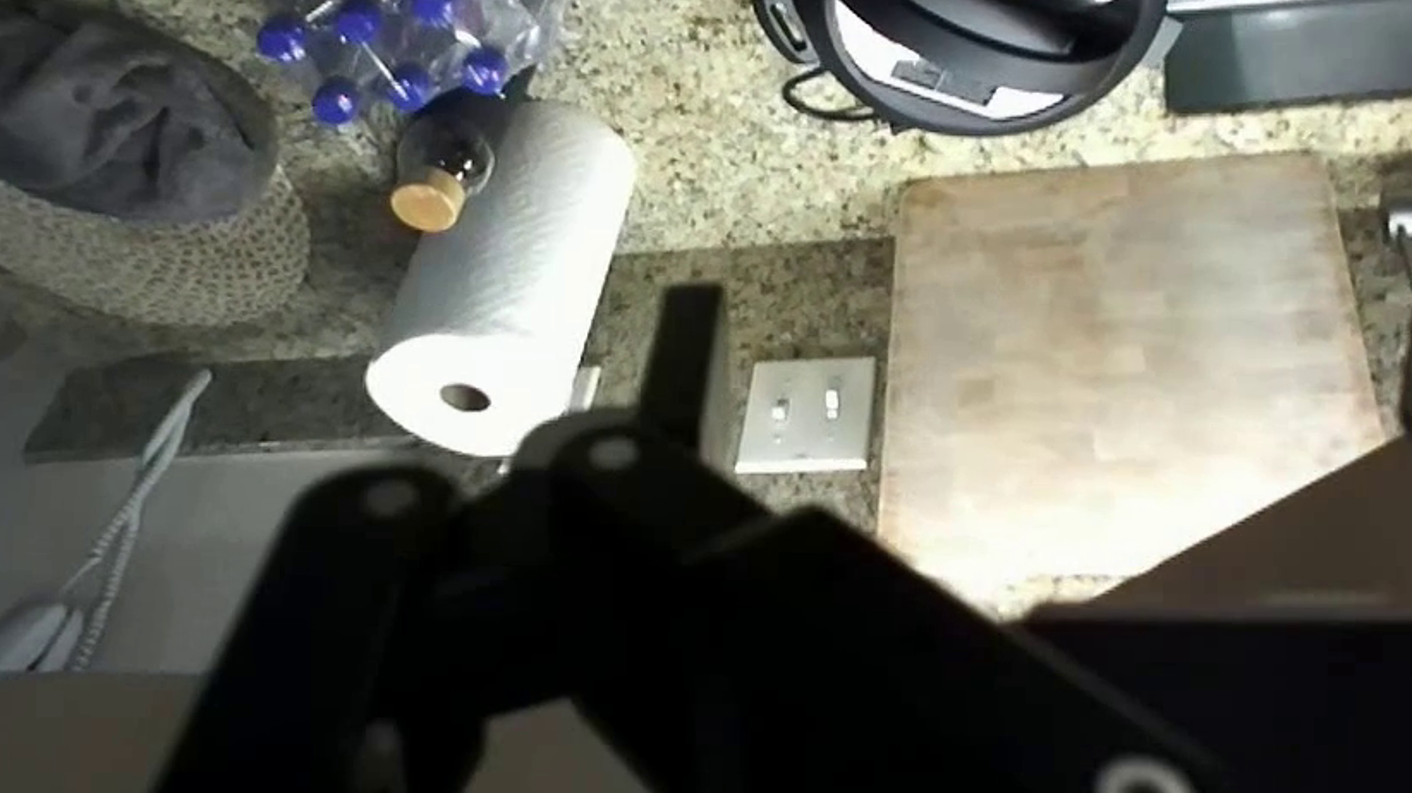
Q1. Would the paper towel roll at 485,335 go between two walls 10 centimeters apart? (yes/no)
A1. No.

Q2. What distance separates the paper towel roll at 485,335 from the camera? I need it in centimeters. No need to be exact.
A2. 99 centimeters.

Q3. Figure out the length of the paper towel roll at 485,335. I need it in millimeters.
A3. 324 millimeters.

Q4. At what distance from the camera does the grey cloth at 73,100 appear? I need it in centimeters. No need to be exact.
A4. 97 centimeters.

